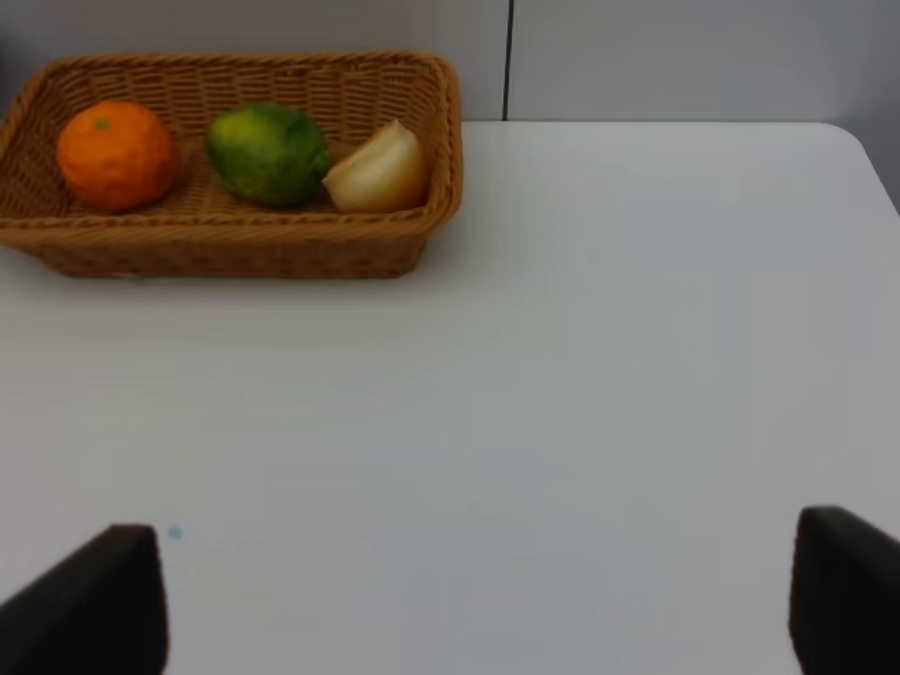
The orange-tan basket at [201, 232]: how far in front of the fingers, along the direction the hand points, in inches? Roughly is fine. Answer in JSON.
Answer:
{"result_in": 15}
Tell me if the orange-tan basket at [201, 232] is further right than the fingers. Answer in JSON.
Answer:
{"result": false}
